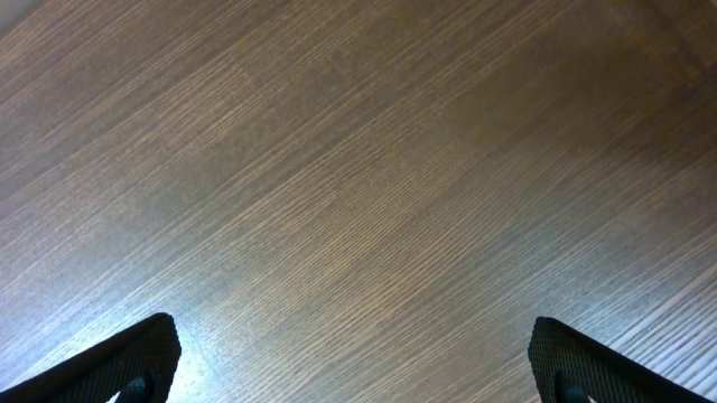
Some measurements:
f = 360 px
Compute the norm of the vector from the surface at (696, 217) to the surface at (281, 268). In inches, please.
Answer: 12.7 inches
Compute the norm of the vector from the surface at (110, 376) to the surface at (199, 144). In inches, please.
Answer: 10.0 inches
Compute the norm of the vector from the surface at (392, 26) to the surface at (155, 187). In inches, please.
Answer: 9.2 inches
